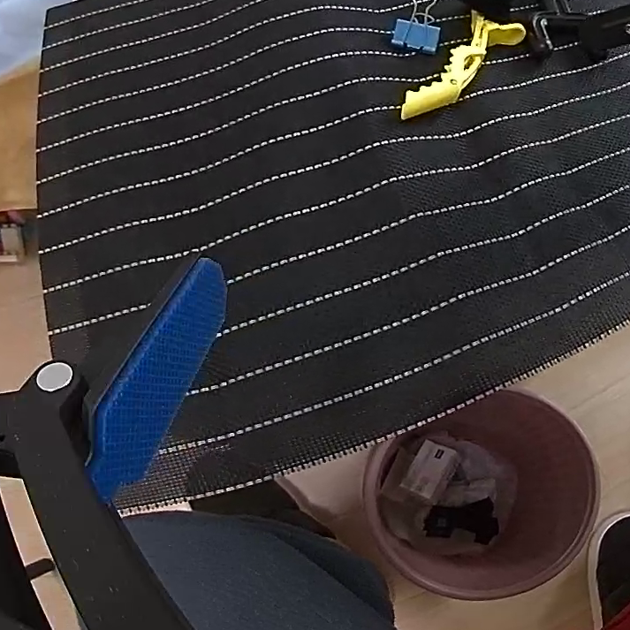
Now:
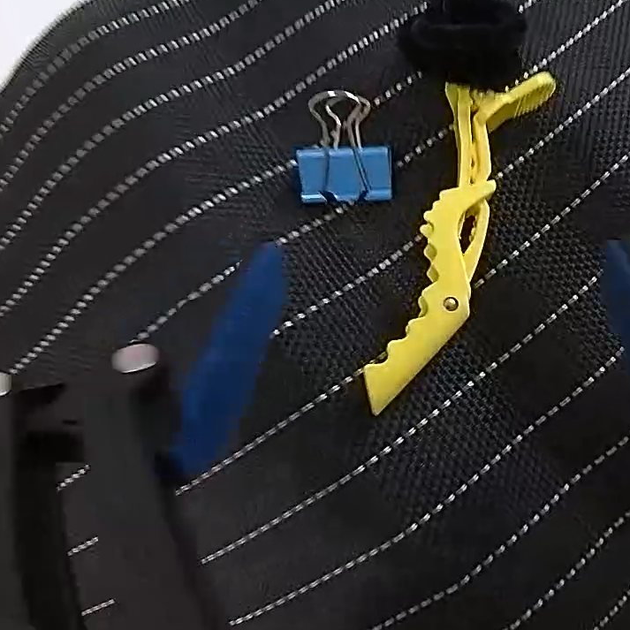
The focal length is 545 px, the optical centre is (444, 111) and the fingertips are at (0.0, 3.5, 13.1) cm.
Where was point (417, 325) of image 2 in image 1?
[435, 85]
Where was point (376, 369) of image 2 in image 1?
[412, 93]
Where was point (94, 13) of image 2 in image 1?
out of view
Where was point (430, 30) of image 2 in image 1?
out of view
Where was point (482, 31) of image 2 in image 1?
out of view
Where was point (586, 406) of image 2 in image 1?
[517, 160]
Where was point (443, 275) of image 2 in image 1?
[451, 72]
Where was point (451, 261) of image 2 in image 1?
[457, 70]
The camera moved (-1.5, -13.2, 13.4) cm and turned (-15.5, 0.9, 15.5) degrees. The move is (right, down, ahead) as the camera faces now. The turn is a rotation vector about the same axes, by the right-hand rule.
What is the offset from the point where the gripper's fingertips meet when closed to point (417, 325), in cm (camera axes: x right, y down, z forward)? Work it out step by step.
In image 1: (435, 85)
Lens distortion: small
Without the rotation = (435, 85) rotated by (15.5, -0.9, -15.5) degrees = (398, -62)
Disparity in y = -62 - 325 = -387 px
Pixels from centre = -62 - 111 = -173 px
Depth = (focal length * move down - pixels from centre * move ahead) / disparity = (545 * (-13.2) - (-173) * 13.4) / (-387) = (-7194 - (-2318.2)) / (-387) = -4875.8 / (-387) = 12.6 cm
Right of the camera: about -0.7 cm
Down from the camera: about 5.2 cm
Offset = (right, down, depth) - fingertips = (-0.7, 5.2, 12.6) - (0.0, 3.5, 13.1) = (-0.7, 1.7, -0.5) cm
Between the fingers? maybe
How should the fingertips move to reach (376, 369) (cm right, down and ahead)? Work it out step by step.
In image 1: (412, 93)
Lens distortion: large, but it mostly cancels out here
Without the rotation = (412, 93) rotated by (15.5, -0.9, -15.5) degrees = (377, -47)
Disparity in y = -47 - 369 = -416 px
Pixels from centre = -47 - 111 = -158 px
Depth = (focal length * move down - pixels from centre * move ahead) / disparity = (545 * (-13.2) - (-158) * 13.4) / (-416) = (-7194 - (-2117.2)) / (-416) = -5076.8 / (-416) = 12.2 cm
Right of the camera: about -1.7 cm
Down from the camera: about 6.3 cm
Offset = (right, down, depth) - fingertips = (-1.7, 6.3, 12.2) - (0.0, 3.5, 13.1) = (-1.7, 2.8, -0.9) cm
Between the fingers? no
